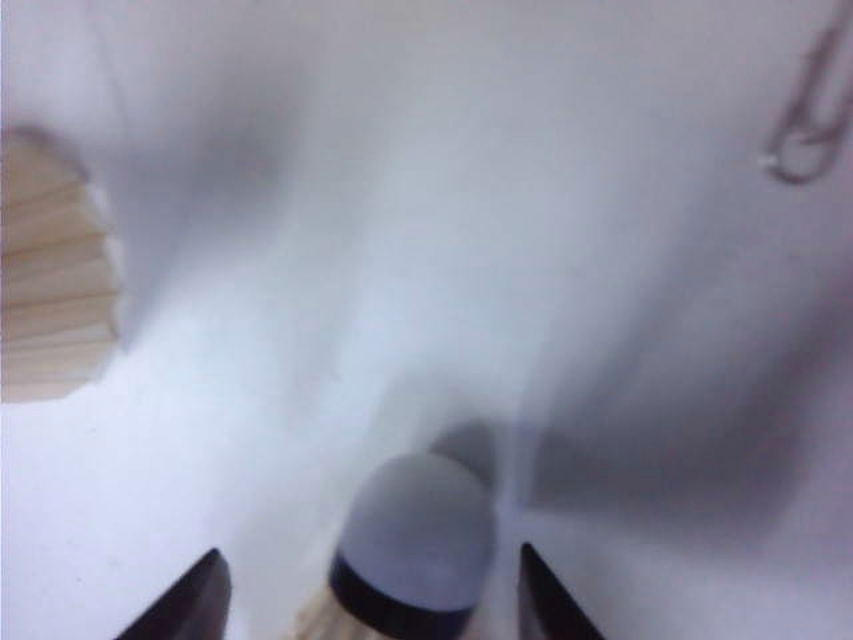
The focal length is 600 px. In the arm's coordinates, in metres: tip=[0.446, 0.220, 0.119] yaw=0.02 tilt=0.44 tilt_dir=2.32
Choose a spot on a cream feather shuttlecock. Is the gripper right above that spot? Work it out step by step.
Cream feather shuttlecock: pixel (416, 546)
Spot straight below the gripper: (404, 515)
Offset right in the image ≈ 0.003 m
Offset up in the image ≈ -0.003 m
Image right, in the arm's axes = (cos(yaw), sin(yaw)) = (cos(0.02), sin(0.02)) = (1.000, 0.020)
Image up, in the arm's axes = (-sin(yaw), cos(yaw)) = (-0.020, 1.000)
Move = offset right · image right + offset up · image up = 0.003 · (1.000, 0.020) + (-0.003) · (-0.020, 1.000) = (0.003, -0.003) m
New position = tip + move = (0.446, 0.220) + (0.003, -0.003) = (0.449, 0.217) m
Length of the move = √(0.003² + (-0.003)²) = 0.004 m
Lined up (within 0.02 m)? 0.004 < 0.02, so yes
